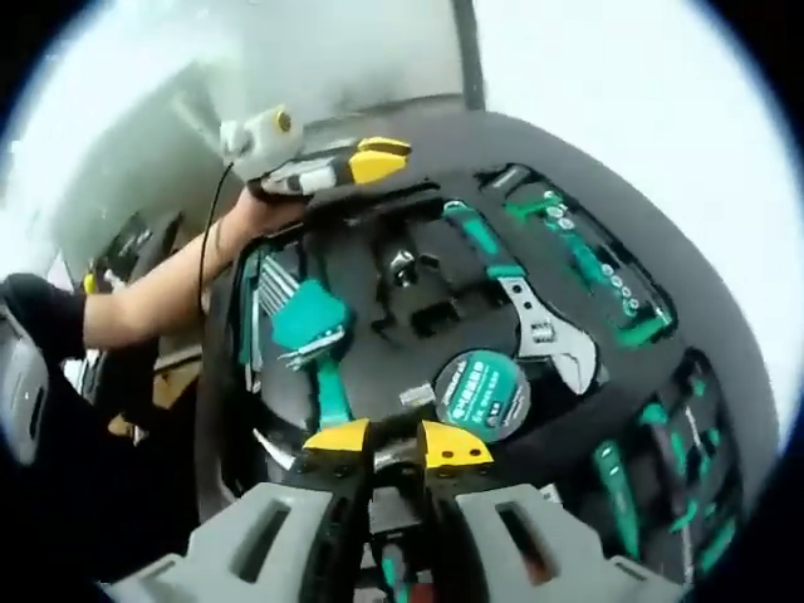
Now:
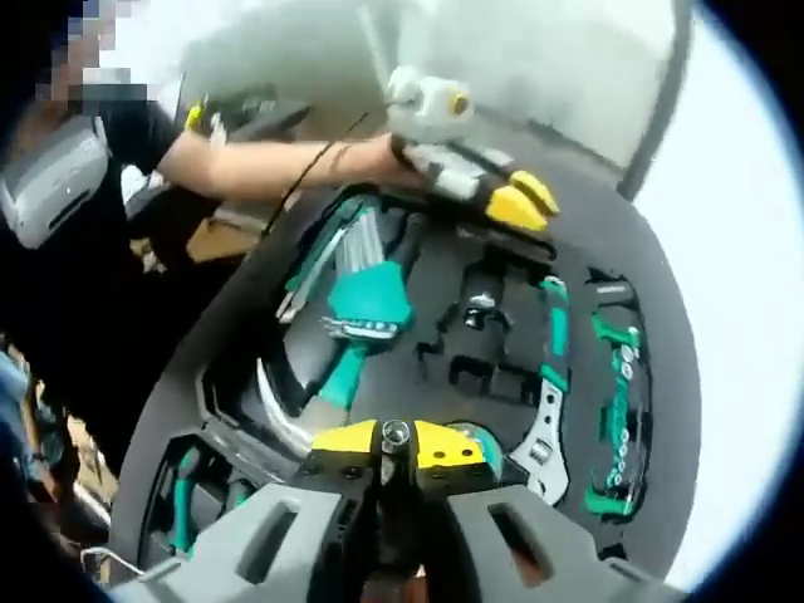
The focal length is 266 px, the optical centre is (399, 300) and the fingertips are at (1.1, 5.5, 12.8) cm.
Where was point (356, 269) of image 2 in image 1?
[282, 305]
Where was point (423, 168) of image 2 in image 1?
[286, 190]
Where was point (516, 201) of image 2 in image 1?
[370, 159]
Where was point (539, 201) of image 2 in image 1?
[390, 147]
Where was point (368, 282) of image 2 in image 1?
[297, 307]
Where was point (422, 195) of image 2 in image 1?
[303, 218]
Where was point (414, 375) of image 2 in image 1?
[388, 351]
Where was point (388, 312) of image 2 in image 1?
[328, 318]
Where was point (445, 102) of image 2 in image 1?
[271, 127]
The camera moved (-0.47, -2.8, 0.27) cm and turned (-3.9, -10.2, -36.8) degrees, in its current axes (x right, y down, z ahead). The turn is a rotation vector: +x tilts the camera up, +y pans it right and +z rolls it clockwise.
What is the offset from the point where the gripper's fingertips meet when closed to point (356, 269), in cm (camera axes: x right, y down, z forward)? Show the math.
In image 1: (282, 305)
Lens distortion: too large to triangulate
Depth by eye: about 19.5 cm
Right of the camera = (x - centre x) * depth / focal length = (356 - 399) * 19.5 / 266 = -3.2 cm
Down from the camera = (y - centre y) * depth / focal length = (269 - 300) * 19.5 / 266 = -2.3 cm
From the fingertips = (right, down, depth) - fingertips = (-3.2, -2.3, 19.5) - (1.1, 5.5, 12.8) = (-4.3, -7.8, 6.7) cm
Between the fingers? no
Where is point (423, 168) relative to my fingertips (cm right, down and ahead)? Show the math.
In image 1: (286, 190)
Lens distortion: too large to triangulate
Depth by eye: about 22.9 cm
Right of the camera: about 2.3 cm
Down from the camera: about -12.4 cm
From the fingertips = (right, down, depth) - fingertips = (2.3, -12.4, 22.9) - (1.1, 5.5, 12.8) = (1.2, -17.9, 10.1) cm
Between the fingers? no
